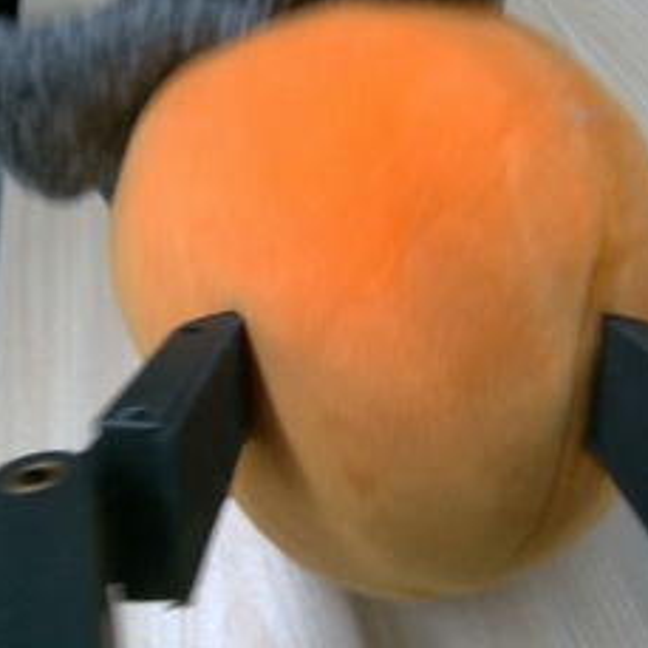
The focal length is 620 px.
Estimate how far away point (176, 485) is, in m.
0.064
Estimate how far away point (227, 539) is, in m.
0.162
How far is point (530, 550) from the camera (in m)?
0.093
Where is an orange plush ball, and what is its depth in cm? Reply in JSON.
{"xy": [391, 188], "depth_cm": 10.0}
